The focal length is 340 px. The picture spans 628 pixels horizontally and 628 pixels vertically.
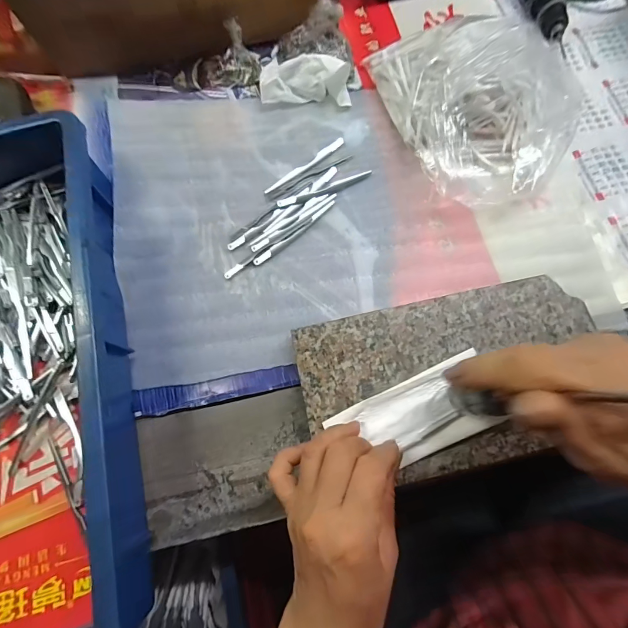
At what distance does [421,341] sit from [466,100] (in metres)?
0.265

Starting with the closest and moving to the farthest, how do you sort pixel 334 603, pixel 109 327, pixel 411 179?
1. pixel 334 603
2. pixel 109 327
3. pixel 411 179

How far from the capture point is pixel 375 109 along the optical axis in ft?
1.243

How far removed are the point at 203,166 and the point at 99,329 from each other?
8.18 inches

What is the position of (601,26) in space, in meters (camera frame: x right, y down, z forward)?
(0.350, -0.350, 0.408)

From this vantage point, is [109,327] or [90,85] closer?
[109,327]

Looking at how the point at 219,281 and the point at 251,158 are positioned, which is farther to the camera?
the point at 251,158

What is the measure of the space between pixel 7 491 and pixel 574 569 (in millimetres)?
470

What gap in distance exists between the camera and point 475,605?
0.284 meters

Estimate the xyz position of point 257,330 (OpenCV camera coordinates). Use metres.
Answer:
(-0.053, 0.016, 0.313)

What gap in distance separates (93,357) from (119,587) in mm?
143

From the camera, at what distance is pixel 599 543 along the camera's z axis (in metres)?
0.308

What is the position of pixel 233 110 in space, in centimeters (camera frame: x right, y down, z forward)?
(-9.1, -23.0, 37.9)

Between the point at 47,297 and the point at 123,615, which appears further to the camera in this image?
the point at 47,297

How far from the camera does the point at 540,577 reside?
276 millimetres

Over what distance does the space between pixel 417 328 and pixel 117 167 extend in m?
0.334

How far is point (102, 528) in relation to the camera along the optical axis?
0.205 meters

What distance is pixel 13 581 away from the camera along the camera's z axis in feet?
0.853

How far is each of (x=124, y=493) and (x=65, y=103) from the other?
17.43 inches

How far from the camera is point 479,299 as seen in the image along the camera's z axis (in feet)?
0.933

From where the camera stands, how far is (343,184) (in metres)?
0.350

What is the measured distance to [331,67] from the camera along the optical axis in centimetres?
34.8

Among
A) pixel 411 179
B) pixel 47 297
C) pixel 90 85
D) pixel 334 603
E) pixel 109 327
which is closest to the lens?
pixel 334 603
